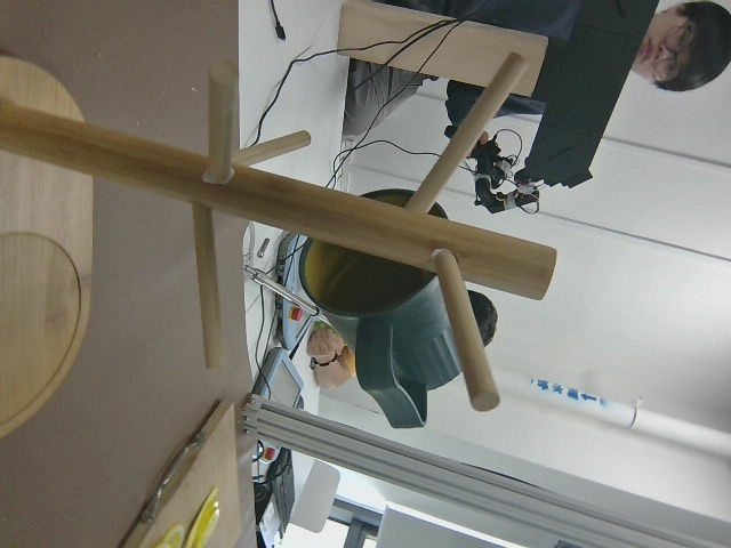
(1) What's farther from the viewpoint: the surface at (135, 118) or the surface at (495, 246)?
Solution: The surface at (135, 118)
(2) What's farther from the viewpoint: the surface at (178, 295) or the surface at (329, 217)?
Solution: The surface at (178, 295)
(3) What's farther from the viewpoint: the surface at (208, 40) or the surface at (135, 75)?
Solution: The surface at (208, 40)
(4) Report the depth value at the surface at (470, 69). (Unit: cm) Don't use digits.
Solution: One hundred four centimetres
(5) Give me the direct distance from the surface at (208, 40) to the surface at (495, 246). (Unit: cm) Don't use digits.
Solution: Forty-seven centimetres
